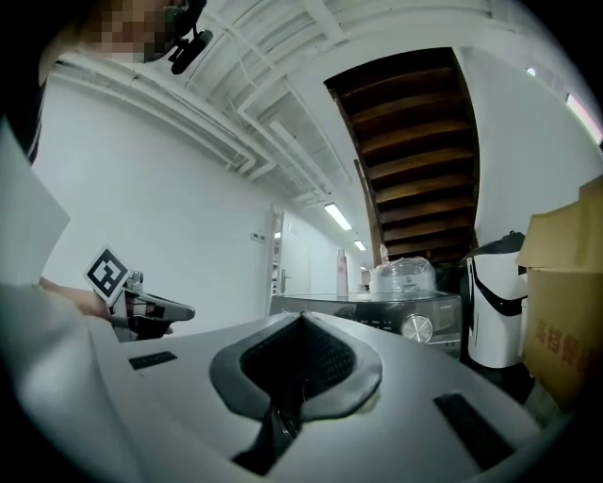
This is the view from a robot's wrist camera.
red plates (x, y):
No red plates in view
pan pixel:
Not in frame
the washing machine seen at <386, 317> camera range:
0.26 m
